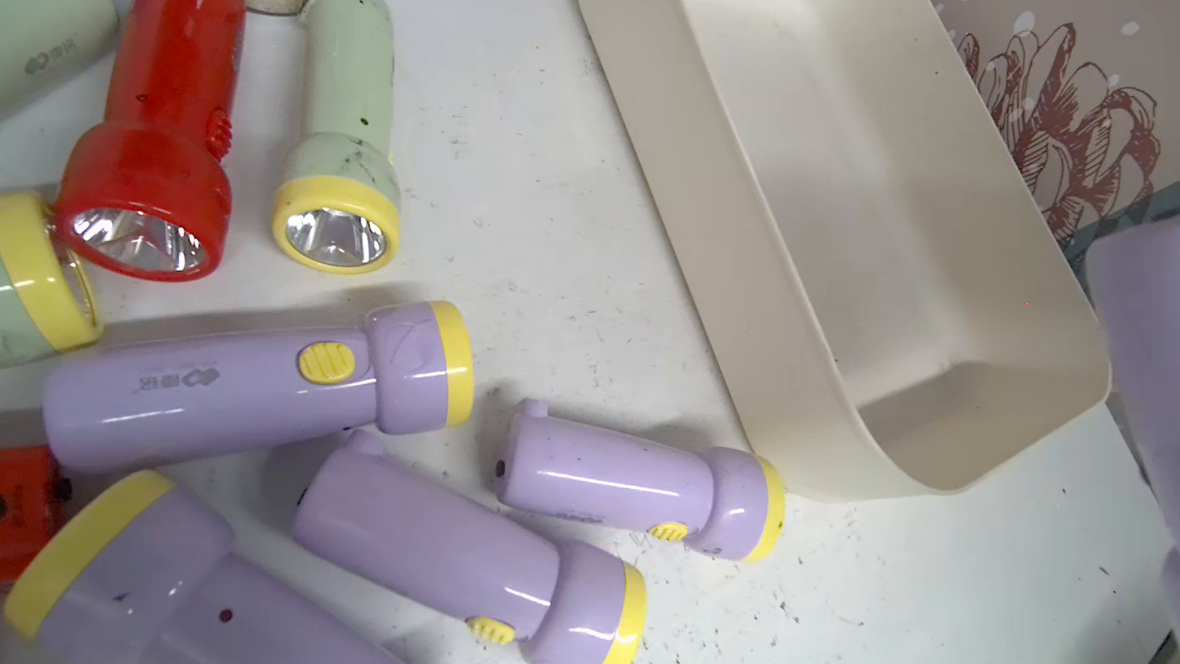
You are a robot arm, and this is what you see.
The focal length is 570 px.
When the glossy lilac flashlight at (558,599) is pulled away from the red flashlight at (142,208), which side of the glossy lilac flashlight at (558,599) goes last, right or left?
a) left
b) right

a

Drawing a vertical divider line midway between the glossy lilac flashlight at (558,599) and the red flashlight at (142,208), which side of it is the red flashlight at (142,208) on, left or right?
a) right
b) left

b

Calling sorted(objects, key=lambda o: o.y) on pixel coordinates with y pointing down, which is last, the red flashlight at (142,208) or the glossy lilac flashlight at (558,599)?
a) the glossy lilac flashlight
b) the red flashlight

a

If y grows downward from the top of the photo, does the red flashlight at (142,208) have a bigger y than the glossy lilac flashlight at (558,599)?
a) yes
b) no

b

